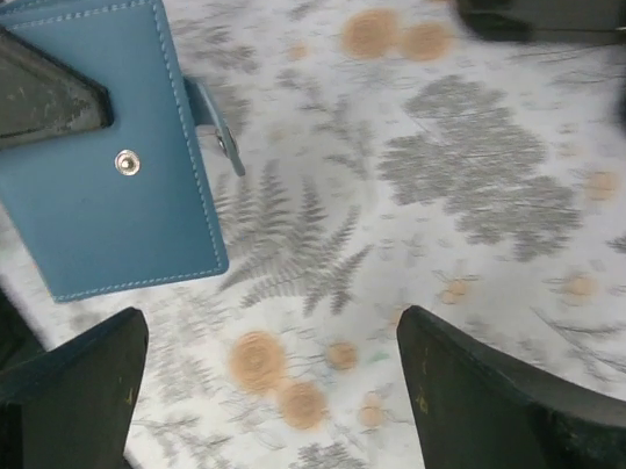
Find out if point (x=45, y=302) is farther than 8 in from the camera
Yes
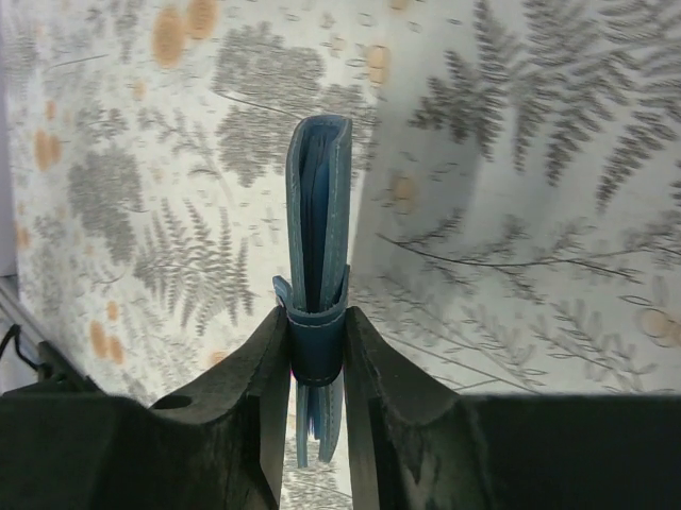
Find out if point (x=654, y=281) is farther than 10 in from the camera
No
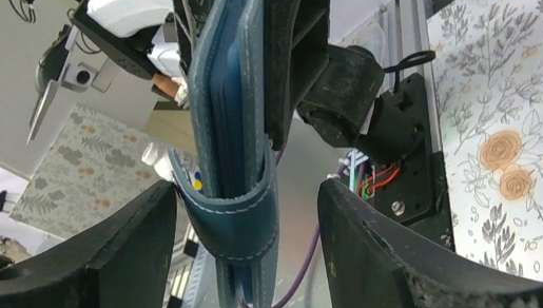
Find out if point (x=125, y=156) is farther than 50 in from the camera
Yes
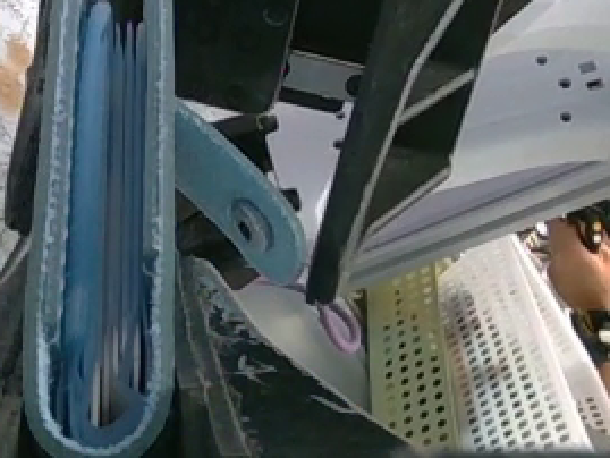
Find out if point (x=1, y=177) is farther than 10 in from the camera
Yes
